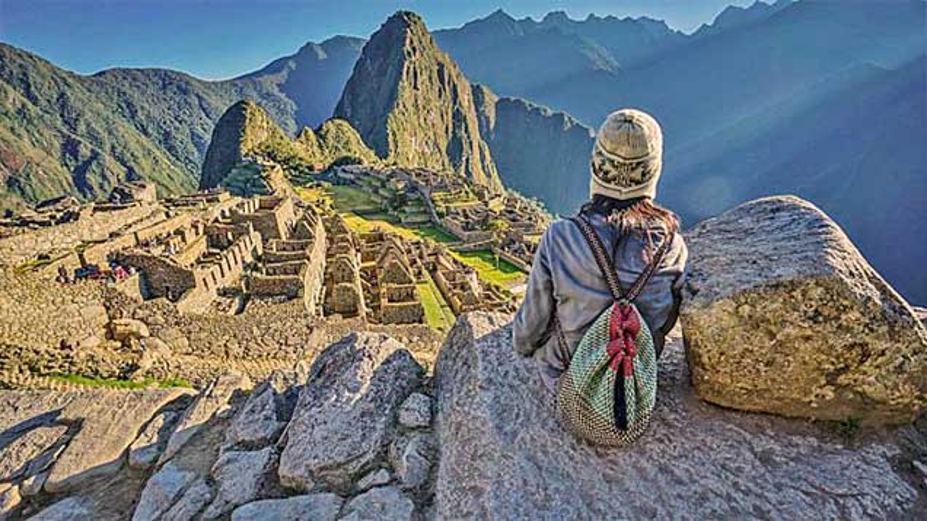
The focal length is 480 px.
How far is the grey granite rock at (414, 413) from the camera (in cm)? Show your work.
Edges: (414, 392), (414, 429)
Real size ≈ 25.7 cm
Size in the image = 429 − 392 = 37 px
Depth = focal length × real size / size in the image = 480 × 25.7 / 37 = 333.4 cm
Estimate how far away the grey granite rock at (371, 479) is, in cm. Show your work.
Edges: (356, 483), (391, 474)
Real size ≈ 21.8 cm
Size in the image = √((391 − 356)² + (483 − 474)²) = 36 px
Depth = focal length × real size / size in the image = 480 × 21.8 / 36 = 290.7 cm
